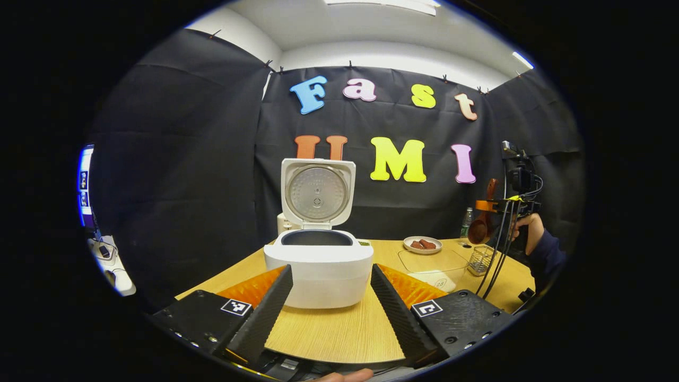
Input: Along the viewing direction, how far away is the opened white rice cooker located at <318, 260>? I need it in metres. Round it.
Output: about 0.27 metres
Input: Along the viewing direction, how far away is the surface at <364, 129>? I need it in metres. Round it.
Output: about 0.90 metres
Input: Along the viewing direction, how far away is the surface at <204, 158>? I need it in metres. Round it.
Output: about 0.61 metres
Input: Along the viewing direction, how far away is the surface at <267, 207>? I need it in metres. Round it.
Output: about 0.94 metres
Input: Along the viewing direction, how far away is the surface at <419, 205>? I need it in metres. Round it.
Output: about 0.88 metres
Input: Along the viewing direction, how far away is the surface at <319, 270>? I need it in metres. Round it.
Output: about 0.26 metres
